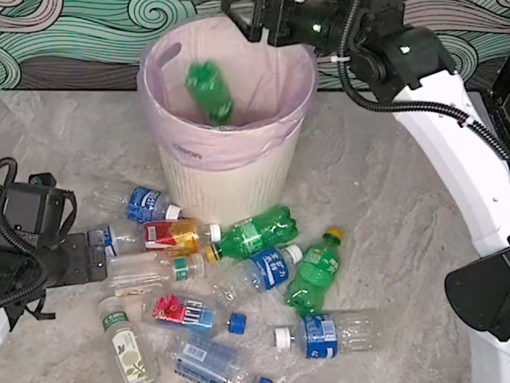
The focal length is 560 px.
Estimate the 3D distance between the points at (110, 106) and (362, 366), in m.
0.704
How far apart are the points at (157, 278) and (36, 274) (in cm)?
34.8
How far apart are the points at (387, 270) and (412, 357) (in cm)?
14.5
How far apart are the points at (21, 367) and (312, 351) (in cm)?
44.3
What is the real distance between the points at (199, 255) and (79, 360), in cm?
24.6
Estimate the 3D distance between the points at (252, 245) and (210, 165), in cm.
18.6
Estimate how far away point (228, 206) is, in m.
0.933
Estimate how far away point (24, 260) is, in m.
0.557
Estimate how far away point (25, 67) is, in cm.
122.4
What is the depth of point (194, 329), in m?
0.856
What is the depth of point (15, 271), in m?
0.542
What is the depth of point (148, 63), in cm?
86.3
